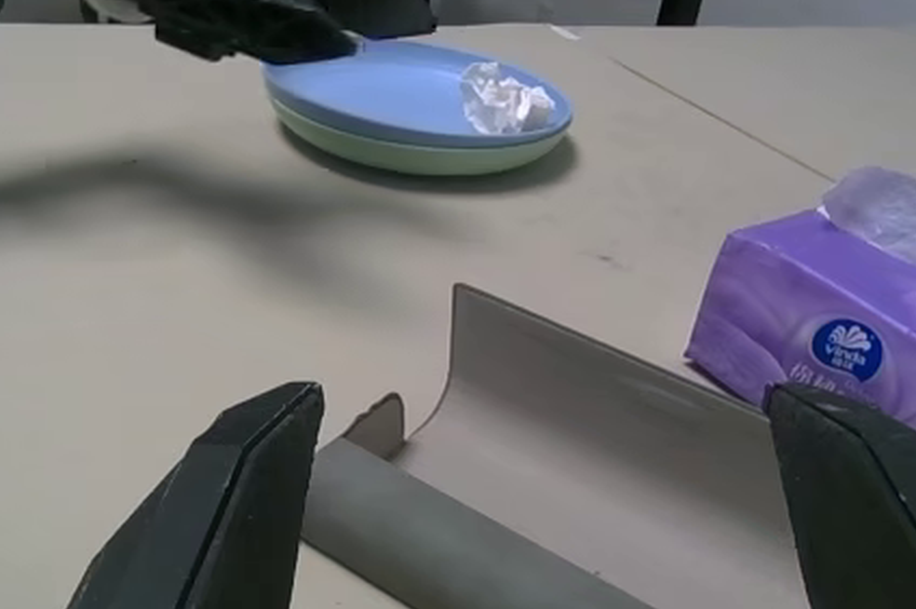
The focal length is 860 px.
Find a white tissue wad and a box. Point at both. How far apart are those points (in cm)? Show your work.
White tissue wad: pixel (508, 96), depth ≈ 49.4 cm
Box: pixel (897, 353), depth ≈ 28.0 cm
Gap across the image ≈ 18.6 cm
Depth gap = 49.4 - 28.0 = 21.4 cm
Distance = sqrt(gap across the image^2 + depth gap^2) = sqrt(18.6^2 + 21.4^2) = 28.4 cm
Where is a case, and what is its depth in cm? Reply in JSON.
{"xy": [530, 471], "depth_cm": 28.7}
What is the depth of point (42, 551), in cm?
23.3
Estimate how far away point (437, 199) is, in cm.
46.3
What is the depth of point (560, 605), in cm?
21.1
